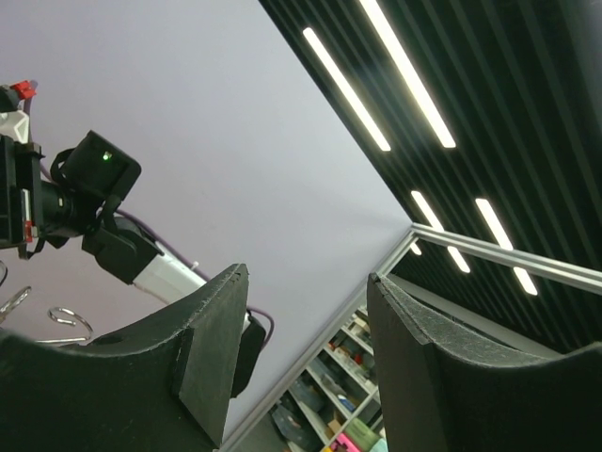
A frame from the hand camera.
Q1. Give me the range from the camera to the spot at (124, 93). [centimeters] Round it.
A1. Around 72 centimeters

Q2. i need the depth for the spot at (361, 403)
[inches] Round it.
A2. Around 161 inches

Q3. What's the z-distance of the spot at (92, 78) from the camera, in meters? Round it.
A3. Around 0.69 meters

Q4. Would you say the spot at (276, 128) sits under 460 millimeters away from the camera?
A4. No

